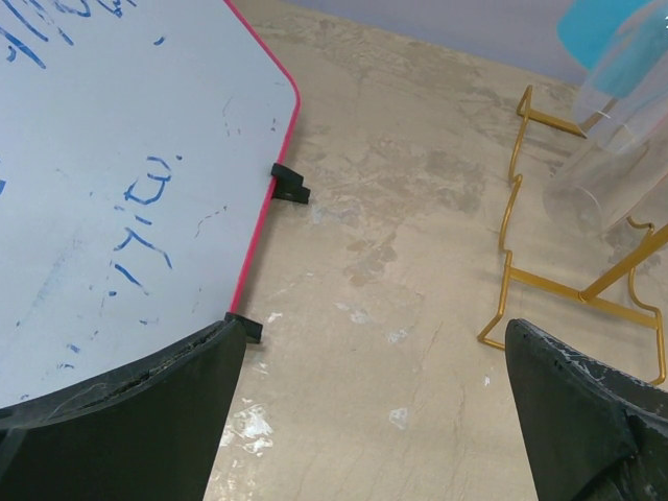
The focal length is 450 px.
left or right the whiteboard located at (123, 101) = left
tool tip to the whiteboard located at (123, 101) along axis (mm) = 195
